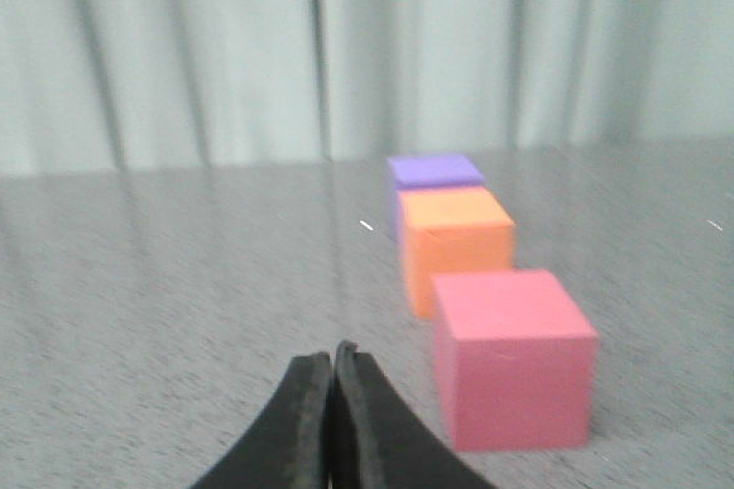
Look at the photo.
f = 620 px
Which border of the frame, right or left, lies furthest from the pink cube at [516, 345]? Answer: Left.
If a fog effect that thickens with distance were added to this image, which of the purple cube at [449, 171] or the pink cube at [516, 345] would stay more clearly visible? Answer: The pink cube.
